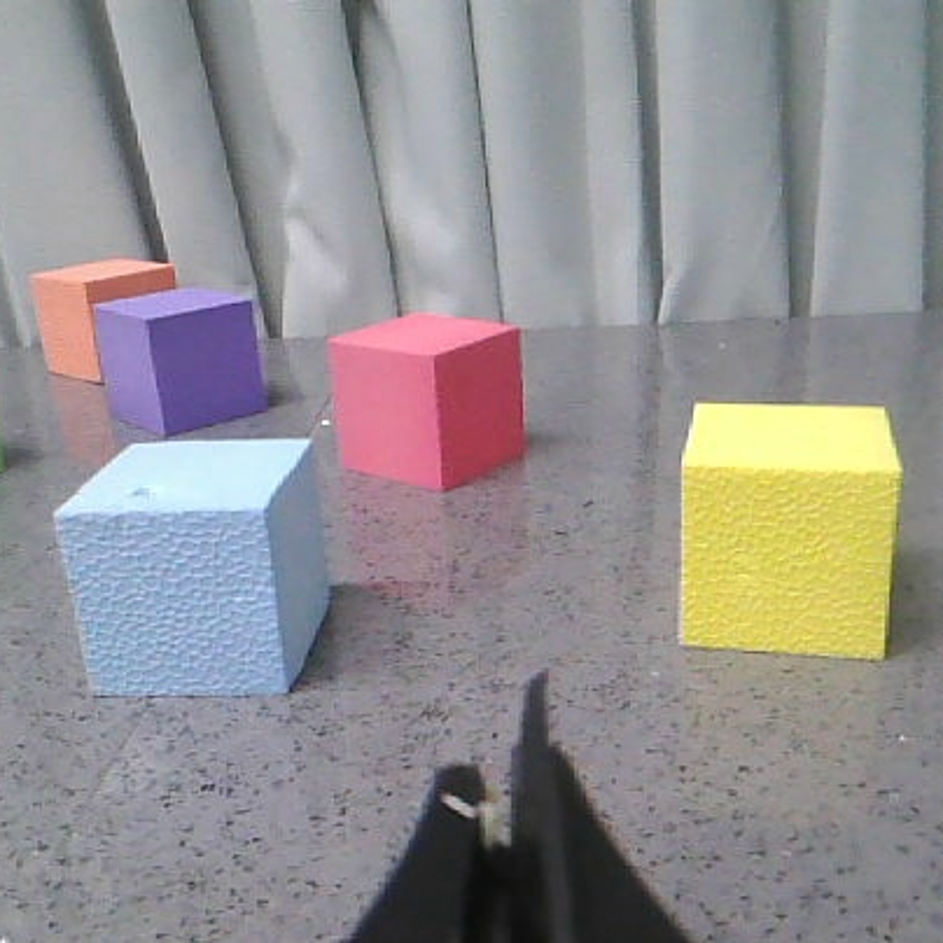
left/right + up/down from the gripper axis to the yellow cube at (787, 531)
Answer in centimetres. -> right 8.2 cm, down 4.4 cm
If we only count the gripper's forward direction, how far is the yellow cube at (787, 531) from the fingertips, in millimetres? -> 212 mm
